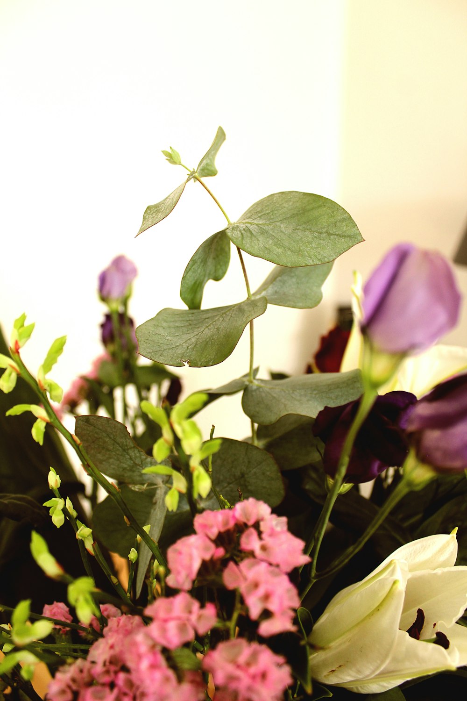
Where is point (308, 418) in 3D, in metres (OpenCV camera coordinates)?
(0.05, 0.04, 0.34)

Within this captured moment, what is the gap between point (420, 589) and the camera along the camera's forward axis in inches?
10.2

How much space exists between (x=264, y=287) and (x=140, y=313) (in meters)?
0.31

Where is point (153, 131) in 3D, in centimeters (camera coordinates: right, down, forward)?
(-9, -24, 56)

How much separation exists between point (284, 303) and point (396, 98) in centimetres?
52

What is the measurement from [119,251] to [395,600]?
49cm

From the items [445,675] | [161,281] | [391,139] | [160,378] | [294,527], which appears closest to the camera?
[445,675]

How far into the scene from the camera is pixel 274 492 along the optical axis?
0.29 metres

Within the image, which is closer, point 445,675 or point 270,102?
point 445,675

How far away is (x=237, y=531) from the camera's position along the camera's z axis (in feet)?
0.67

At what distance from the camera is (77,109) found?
53cm

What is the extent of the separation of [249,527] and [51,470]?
11cm

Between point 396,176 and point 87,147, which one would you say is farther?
point 396,176

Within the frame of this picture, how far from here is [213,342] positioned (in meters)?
0.29

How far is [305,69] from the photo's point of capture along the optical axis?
696mm

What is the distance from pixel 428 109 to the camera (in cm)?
69

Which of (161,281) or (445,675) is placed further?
(161,281)

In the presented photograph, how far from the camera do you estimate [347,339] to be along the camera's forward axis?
0.57m

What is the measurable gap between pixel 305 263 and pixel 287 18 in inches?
21.0

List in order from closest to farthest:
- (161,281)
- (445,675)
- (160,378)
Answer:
(445,675)
(160,378)
(161,281)

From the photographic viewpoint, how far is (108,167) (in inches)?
22.4

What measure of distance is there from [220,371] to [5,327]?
0.82ft

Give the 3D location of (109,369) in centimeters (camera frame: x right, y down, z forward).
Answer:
(-13, 2, 53)
